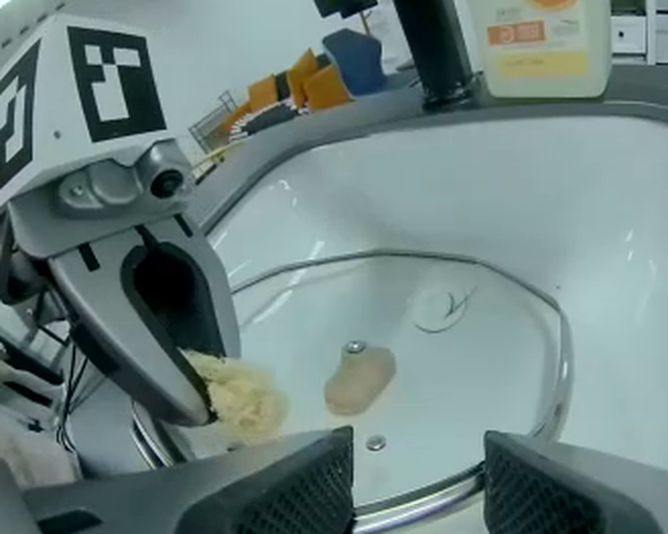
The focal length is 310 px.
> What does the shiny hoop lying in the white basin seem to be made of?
It seems to be made of shiny metal, or something with a metallic finish.
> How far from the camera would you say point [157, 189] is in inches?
6.2 inches
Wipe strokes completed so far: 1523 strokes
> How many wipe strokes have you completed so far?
I've completed 1523 wipe strokes so far.
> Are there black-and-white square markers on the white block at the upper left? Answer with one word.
Yes
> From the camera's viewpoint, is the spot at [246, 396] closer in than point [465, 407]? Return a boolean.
true
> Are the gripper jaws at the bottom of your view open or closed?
They're open.
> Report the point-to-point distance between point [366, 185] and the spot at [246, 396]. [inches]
10.4 inches
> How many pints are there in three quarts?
Six pints.
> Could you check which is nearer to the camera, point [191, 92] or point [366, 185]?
point [366, 185]
